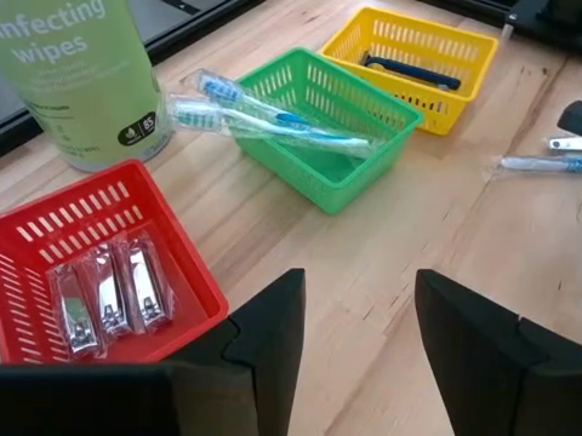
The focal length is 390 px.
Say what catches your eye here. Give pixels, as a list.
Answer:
- green tray [326, 118]

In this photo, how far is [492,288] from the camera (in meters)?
0.28

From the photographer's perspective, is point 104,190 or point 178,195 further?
point 178,195

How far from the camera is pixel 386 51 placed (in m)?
0.45

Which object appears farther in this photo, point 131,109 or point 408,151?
point 408,151

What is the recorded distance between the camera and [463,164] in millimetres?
359

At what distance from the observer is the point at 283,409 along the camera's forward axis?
8.0 centimetres

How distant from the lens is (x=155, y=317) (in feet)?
0.91

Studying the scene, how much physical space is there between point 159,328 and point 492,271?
0.825 ft

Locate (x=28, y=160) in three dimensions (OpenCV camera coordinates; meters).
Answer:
(-0.247, -0.054, 0.393)

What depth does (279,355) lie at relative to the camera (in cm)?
7.6

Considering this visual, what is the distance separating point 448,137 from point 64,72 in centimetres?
33.0

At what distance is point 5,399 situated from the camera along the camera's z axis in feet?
0.12

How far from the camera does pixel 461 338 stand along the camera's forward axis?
0.244 ft

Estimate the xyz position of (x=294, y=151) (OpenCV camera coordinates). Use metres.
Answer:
(0.003, -0.059, 0.354)

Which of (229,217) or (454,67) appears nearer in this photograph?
(229,217)

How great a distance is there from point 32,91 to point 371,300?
0.29 metres

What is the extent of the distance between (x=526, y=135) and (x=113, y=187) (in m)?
0.38
